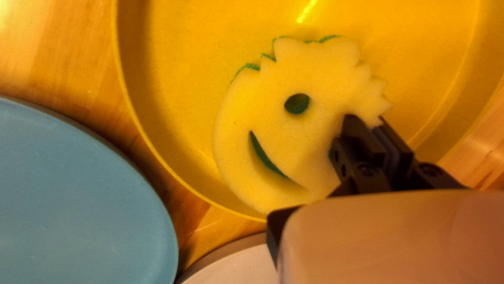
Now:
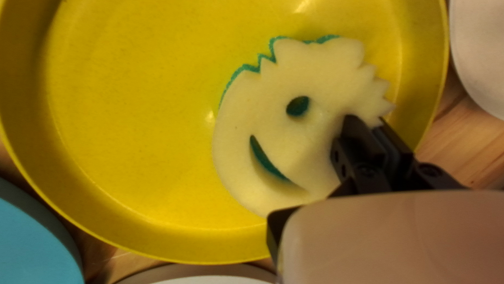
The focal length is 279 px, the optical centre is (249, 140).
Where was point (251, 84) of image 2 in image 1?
moved
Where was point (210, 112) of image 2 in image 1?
hidden
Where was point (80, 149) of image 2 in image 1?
[176, 101]
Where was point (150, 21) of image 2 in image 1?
out of view
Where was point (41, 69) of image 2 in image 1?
[150, 12]
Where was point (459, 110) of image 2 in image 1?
out of view
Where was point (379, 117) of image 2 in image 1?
on the gripper
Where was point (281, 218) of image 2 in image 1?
on the gripper
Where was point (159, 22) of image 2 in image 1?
out of view
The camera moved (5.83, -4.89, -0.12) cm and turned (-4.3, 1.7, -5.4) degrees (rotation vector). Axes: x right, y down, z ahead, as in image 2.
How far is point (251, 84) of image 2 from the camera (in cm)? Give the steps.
Match in image 1: it moved, so can't triangulate
Depth by eye ≈ 13.8 cm
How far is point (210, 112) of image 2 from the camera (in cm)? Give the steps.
Match in image 1: hidden, so can't triangulate
Depth by eye ≈ 17.8 cm
